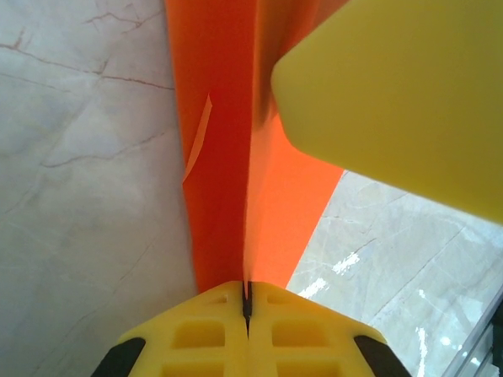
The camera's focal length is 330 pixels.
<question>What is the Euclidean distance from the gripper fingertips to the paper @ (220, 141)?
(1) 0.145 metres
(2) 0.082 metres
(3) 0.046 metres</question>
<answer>3</answer>
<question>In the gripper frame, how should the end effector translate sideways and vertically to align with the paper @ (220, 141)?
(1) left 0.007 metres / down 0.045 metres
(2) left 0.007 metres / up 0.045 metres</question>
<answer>2</answer>
